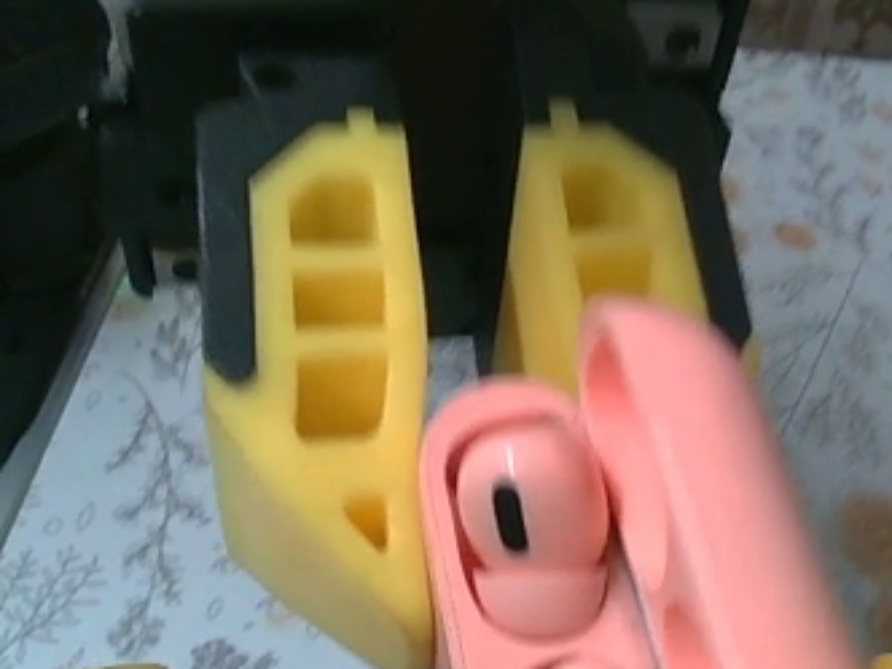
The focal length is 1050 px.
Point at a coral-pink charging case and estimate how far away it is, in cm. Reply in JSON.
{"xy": [745, 640], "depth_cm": 8.3}
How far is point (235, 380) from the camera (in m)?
0.116
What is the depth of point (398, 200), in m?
0.129
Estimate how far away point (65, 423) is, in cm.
40.9
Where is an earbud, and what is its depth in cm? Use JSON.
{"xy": [530, 484], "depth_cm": 10.1}
